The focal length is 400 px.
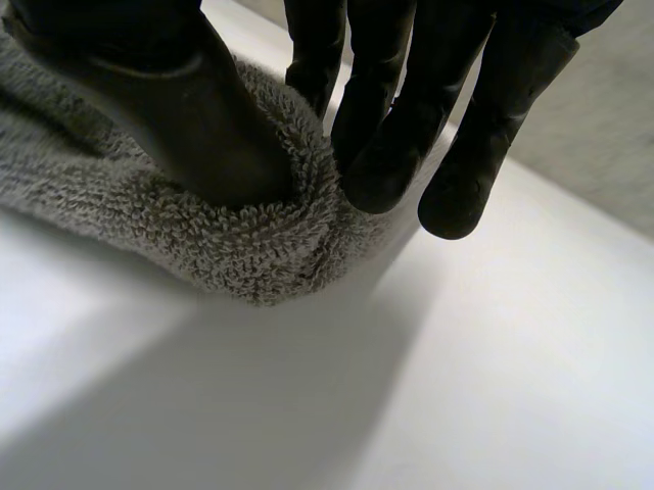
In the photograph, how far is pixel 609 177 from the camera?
531 mm

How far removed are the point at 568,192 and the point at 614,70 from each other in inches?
6.15

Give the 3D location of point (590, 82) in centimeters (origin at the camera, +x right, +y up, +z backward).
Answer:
(33.9, 20.3, -50.6)

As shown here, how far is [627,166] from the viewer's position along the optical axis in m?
0.517

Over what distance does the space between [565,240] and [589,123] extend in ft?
0.647

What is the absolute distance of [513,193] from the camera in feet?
1.561

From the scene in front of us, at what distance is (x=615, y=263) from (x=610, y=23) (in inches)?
11.40

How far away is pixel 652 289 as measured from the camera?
0.422 m

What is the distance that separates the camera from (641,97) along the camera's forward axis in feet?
1.601

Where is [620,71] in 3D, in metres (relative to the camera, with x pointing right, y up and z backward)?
(0.364, 0.208, -0.489)

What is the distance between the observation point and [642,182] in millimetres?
516

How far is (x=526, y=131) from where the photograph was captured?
55.8 cm

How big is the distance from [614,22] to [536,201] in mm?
231

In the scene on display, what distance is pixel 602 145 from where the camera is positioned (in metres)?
0.523
